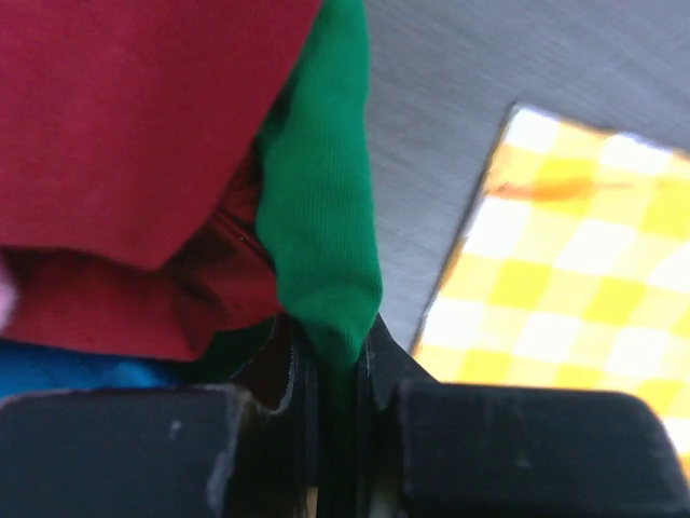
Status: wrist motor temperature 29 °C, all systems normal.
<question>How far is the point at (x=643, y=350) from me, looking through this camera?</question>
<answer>About 21.9 centimetres.</answer>
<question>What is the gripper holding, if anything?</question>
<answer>The gripper is holding a piece of green fabric.</answer>
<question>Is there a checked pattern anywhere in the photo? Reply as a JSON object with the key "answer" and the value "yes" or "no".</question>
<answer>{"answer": "yes"}</answer>
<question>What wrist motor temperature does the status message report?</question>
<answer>29 °C</answer>
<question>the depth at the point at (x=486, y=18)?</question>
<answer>About 15.4 centimetres.</answer>
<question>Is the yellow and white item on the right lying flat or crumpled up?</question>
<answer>It is lying flat.</answer>
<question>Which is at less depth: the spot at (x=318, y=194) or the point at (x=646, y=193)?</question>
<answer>The spot at (x=318, y=194).</answer>
